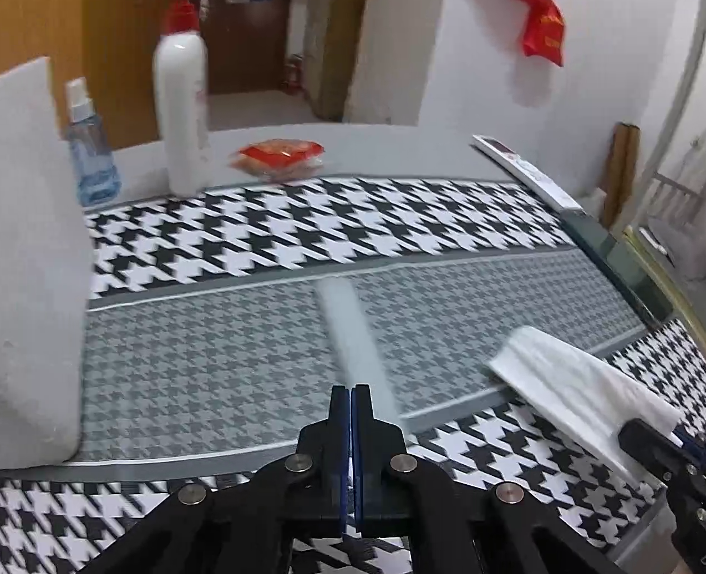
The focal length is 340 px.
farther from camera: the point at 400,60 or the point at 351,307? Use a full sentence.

Of the point at 400,60 and the point at 351,307, the more remote from the camera is the point at 400,60.

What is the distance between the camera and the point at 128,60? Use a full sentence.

The point at 128,60 sits 116.3 centimeters from the camera.

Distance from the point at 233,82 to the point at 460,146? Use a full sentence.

Measured point to point, the point at 460,146 and the point at 233,82 are 353.2 centimeters apart.

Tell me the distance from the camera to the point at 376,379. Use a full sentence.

From the viewpoint of this photo, the point at 376,379 is 17.6 centimeters away.

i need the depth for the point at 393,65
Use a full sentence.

The depth of the point at 393,65 is 132.0 centimeters.

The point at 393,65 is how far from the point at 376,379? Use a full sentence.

The Euclidean distance from the point at 376,379 to the point at 393,65 measures 157.4 centimeters.

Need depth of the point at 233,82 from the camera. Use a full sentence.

The camera is separated from the point at 233,82 by 300.3 centimeters.

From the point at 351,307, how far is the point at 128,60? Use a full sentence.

The real-world distance between the point at 351,307 and the point at 128,60 is approximately 189.2 centimeters.

